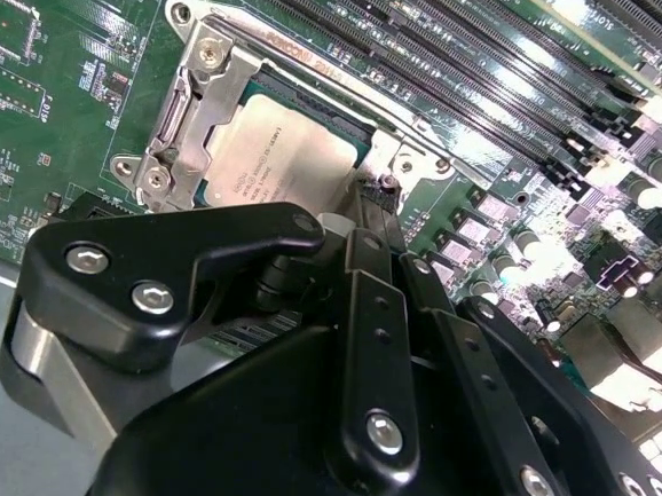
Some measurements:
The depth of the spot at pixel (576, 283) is 17.8 centimetres.
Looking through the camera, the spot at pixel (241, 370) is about 7.4 centimetres away.
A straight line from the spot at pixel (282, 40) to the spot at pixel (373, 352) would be 9.7 centimetres long.
